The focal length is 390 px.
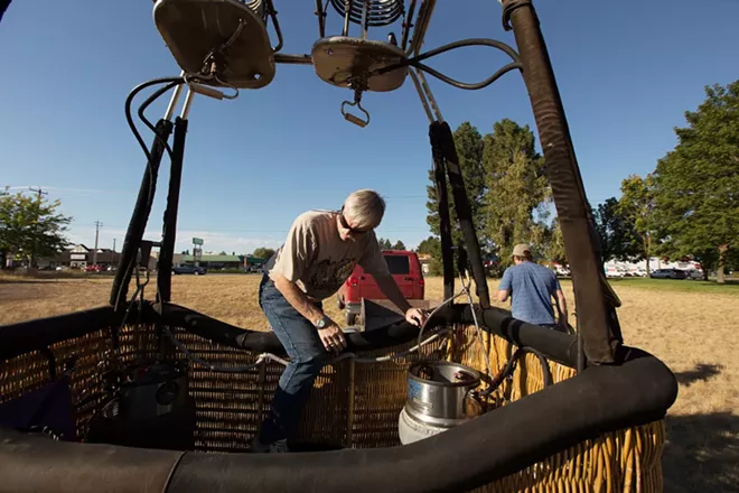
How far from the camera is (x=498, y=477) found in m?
0.73

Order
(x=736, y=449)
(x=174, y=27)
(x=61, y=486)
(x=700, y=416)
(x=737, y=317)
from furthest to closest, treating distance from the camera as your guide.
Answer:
1. (x=737, y=317)
2. (x=700, y=416)
3. (x=736, y=449)
4. (x=174, y=27)
5. (x=61, y=486)

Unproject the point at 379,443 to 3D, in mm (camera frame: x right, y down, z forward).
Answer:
(49, 1019, 2006)

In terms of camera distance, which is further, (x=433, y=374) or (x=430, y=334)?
(x=430, y=334)

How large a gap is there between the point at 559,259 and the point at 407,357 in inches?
987

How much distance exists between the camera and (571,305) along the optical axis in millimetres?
11922

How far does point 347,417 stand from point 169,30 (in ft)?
6.20

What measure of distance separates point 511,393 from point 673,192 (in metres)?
29.3

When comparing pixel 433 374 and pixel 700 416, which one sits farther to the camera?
pixel 700 416

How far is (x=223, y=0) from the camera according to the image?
4.27 feet

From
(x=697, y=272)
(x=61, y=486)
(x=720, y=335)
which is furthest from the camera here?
(x=697, y=272)

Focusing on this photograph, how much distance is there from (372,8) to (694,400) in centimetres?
438

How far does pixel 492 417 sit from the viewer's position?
76 cm

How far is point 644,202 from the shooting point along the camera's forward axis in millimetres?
37562

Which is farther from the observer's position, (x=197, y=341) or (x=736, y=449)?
(x=736, y=449)

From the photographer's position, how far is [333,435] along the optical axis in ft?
6.59

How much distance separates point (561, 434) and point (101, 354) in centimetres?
183

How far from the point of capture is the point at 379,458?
696 millimetres

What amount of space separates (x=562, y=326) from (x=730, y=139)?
84.5ft

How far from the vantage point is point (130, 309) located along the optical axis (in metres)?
1.81

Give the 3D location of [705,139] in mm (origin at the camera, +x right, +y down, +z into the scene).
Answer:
(19443, -6179, 22344)

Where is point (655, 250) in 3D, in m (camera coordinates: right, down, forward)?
(20.53, 0.28, 27.75)

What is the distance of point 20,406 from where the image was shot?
123 cm
